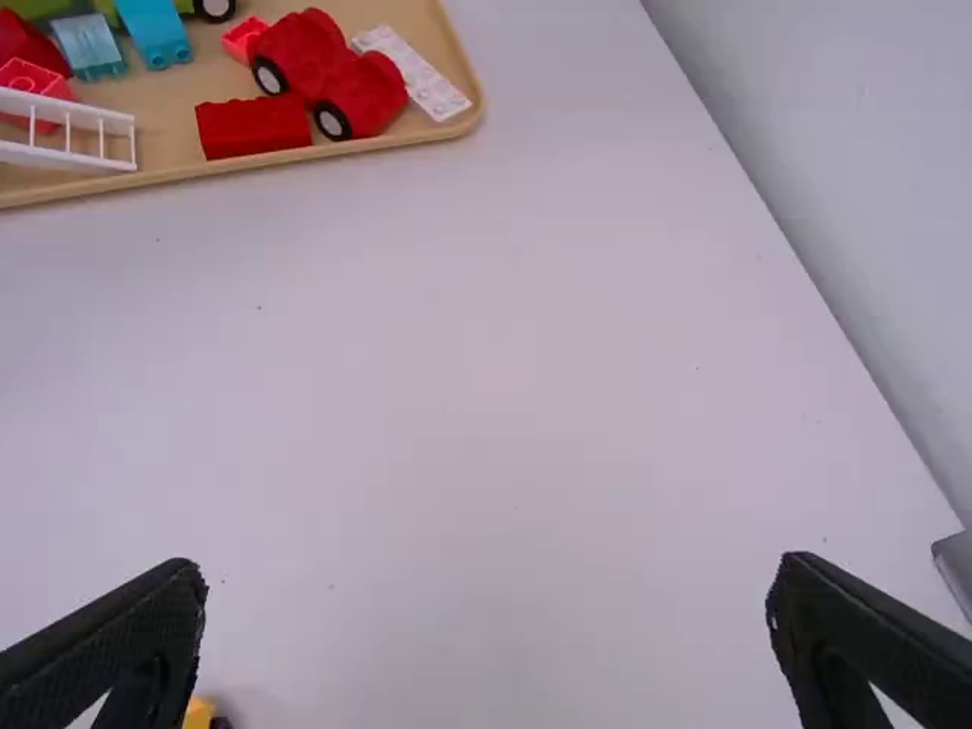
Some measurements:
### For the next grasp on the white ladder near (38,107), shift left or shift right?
left

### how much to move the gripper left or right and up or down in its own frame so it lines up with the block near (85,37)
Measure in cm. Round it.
25 centimeters to the left, then 10 centimeters up

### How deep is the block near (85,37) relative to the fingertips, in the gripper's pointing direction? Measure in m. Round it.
about 0.35 meters

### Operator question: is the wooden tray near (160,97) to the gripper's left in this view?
yes

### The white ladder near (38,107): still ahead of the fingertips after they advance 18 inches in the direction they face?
no

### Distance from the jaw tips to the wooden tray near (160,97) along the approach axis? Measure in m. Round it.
about 0.35 meters

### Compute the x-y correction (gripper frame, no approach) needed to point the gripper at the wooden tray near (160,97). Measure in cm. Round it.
21 centimeters to the left, then 7 centimeters up

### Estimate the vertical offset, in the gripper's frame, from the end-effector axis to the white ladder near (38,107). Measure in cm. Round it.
6 centimeters up

